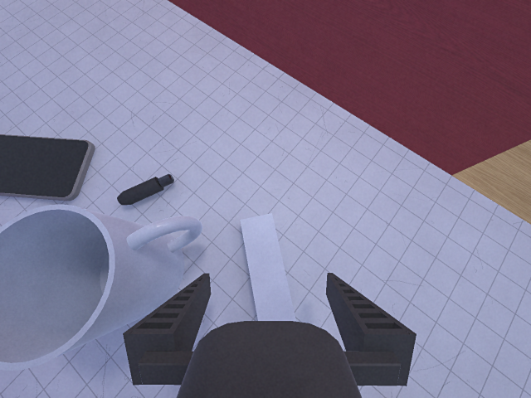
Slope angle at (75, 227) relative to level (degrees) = 90
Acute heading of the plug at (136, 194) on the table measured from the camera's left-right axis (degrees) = 27
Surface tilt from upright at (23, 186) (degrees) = 90
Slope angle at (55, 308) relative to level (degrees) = 90
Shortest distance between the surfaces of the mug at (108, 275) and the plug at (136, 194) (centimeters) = 2.5
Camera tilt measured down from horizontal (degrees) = 74
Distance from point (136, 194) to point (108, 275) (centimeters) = 11.3
